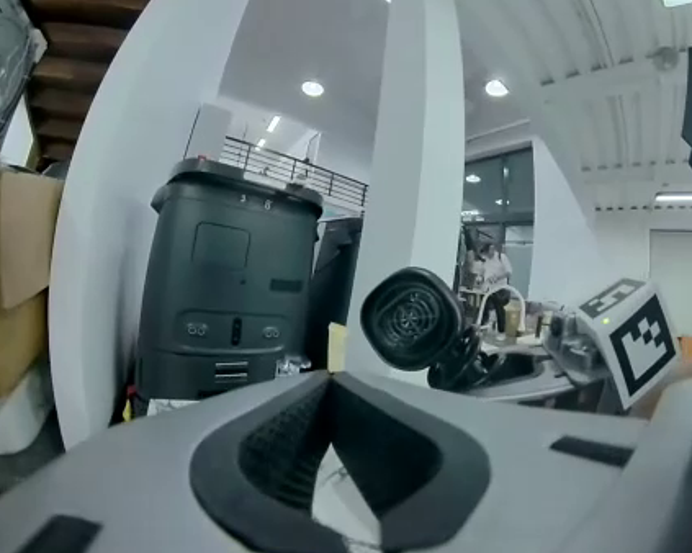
1. Looking at this photo, what's the depth of pixel (367, 31), in feet? Just the number.
9.7
2. Looking at this photo, what's the depth of the dark grey machine @ (233, 282), in feet? Just the number.
2.2
3. Looking at this photo, what's the depth of pixel (517, 213), in feet? Just the number.
15.2
4. Looking at this photo, what's the depth of pixel (360, 293), in feet? Just the number.
2.5
5. Looking at this photo, what's the depth of pixel (274, 133), in feet? Just the number.
17.5
